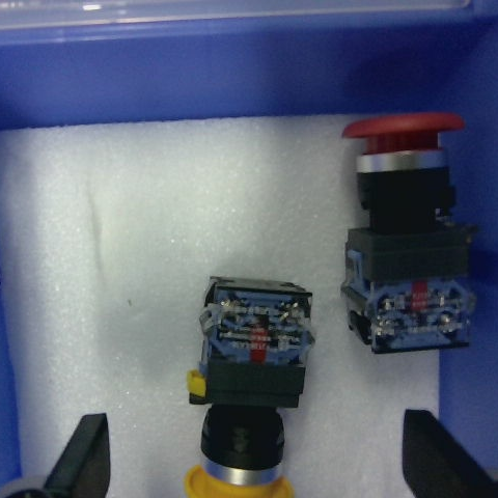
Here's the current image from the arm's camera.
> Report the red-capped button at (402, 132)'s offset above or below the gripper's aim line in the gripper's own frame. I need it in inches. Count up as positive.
+3.8
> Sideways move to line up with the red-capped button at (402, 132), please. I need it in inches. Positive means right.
+1.9
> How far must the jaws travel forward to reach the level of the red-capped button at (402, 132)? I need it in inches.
0.3
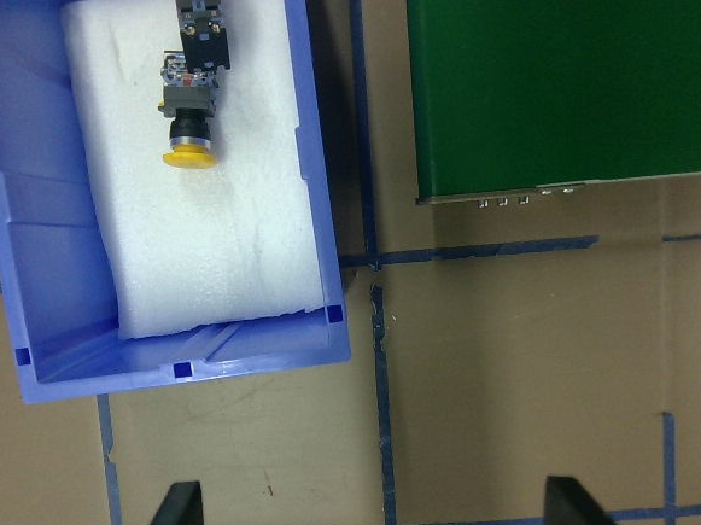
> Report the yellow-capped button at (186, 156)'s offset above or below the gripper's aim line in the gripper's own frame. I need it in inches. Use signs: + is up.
+5.0
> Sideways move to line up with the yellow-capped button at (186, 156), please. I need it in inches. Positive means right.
-4.5
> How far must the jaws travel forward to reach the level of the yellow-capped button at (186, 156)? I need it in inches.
10.1
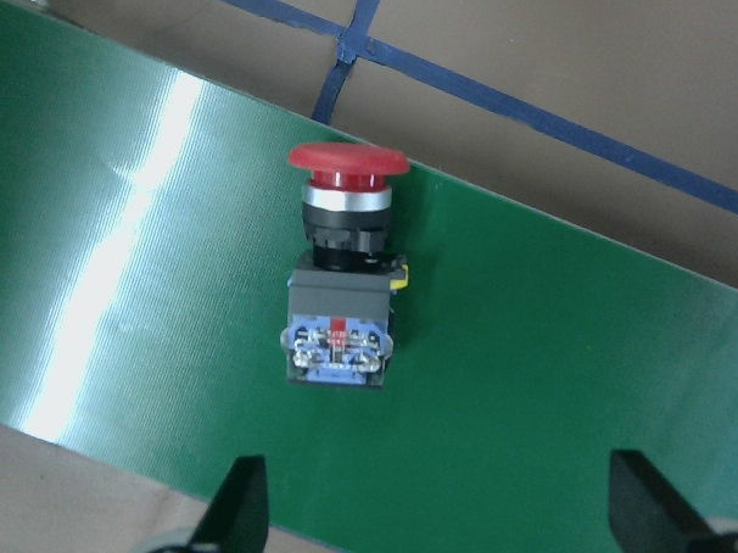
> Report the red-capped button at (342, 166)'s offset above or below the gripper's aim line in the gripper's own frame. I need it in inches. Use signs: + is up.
+3.3
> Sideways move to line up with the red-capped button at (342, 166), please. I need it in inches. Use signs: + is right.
-1.1
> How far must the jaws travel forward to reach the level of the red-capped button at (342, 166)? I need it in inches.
0.9
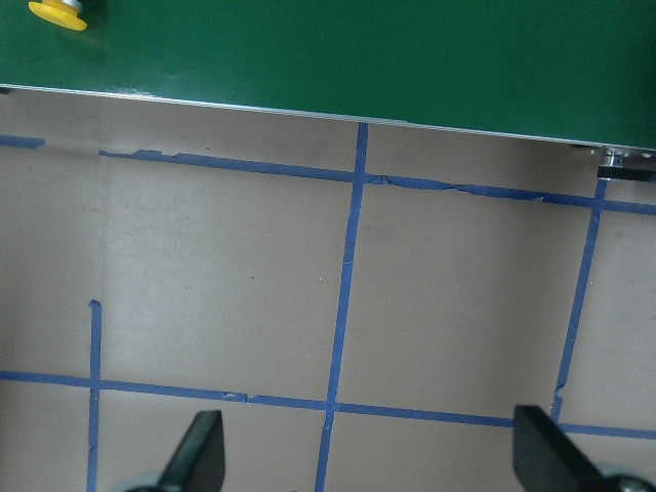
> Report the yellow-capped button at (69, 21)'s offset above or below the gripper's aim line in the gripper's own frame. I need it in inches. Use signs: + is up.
+8.0
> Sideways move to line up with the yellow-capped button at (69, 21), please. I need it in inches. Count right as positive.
-8.2
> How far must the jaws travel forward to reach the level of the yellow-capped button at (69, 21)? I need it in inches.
8.7
